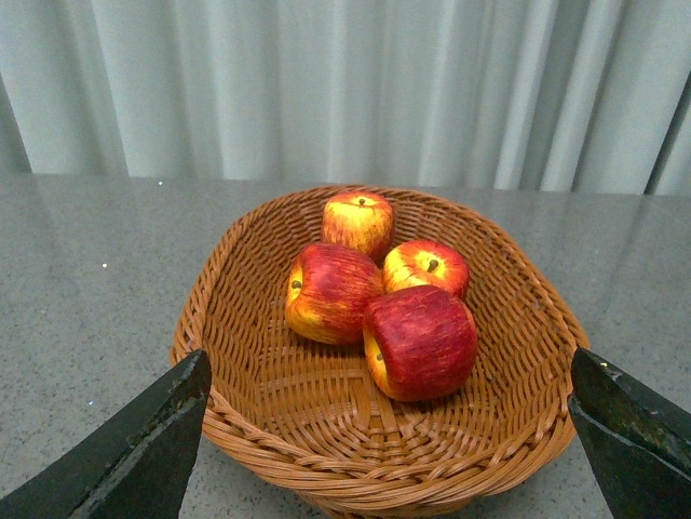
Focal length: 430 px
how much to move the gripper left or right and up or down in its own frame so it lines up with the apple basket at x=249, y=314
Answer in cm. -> It's 8.1 cm to the left and 12.7 cm down in the gripper's frame.
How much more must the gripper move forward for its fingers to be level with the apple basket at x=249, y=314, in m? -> The apple basket at x=249, y=314 is 0.189 m ahead.
